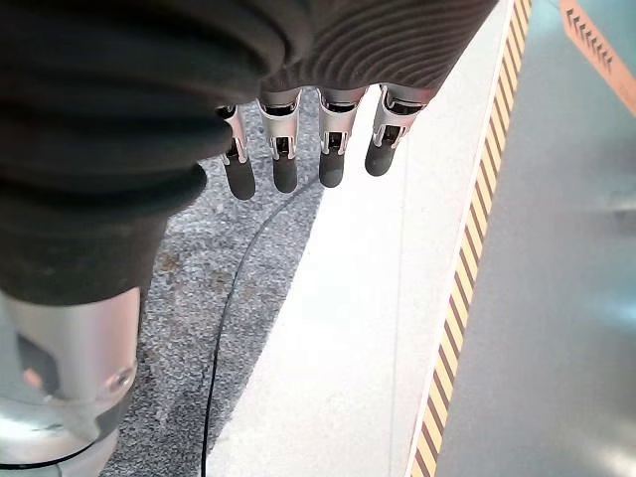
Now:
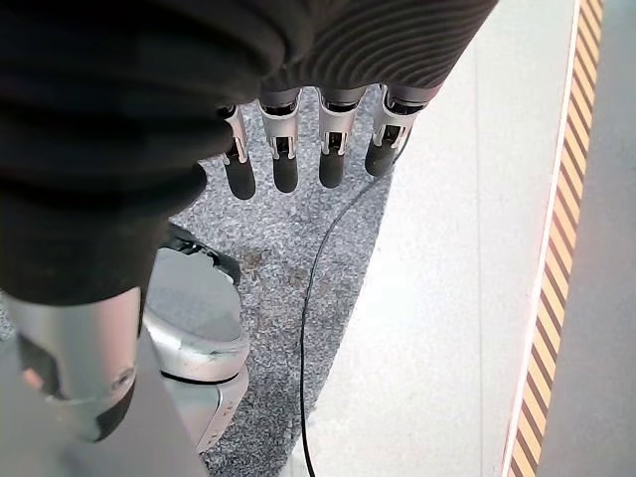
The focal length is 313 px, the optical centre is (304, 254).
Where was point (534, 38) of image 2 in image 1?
[463, 58]
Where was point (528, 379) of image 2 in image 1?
[434, 376]
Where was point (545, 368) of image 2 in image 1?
[449, 365]
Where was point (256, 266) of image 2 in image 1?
[172, 268]
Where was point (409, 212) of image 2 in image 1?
[340, 217]
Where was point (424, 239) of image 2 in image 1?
[352, 245]
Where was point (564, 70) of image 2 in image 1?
[487, 94]
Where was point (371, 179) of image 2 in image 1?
[307, 182]
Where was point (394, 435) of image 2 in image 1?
[311, 438]
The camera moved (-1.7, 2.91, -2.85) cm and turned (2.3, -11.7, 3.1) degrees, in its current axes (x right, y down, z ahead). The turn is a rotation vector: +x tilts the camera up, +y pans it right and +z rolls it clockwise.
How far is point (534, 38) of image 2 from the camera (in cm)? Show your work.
In image 1: (463, 58)
Lens distortion: small
Without the rotation = (463, 58) rotated by (-2.3, 11.7, -3.1) degrees = (536, 40)
Shift in x = 536 - 534 = 2 px, too small to triangulate
Depth ≈ 80.3 cm
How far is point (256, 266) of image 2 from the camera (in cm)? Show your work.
In image 1: (172, 268)
Lens distortion: small
Without the rotation = (172, 268) rotated by (-2.3, 11.7, -3.1) degrees = (243, 284)
Shift in y = 284 - 266 = 18 px
Pixels from centre = 284 - 254 = 30 px
Depth = (focal length · move down - pixels from centre · move ahead) / shift = (313 · 2.91 - 30 · (-2.85)) / 18 = (910.83 - (-85.5)) / 18 = 996.33 / 18 = 55.4 cm
